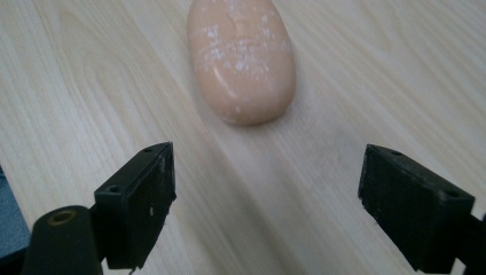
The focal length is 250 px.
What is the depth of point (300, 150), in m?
0.145
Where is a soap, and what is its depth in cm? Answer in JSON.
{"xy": [242, 56], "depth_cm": 13.1}
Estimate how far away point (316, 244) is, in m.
0.131
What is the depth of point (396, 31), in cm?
16.8
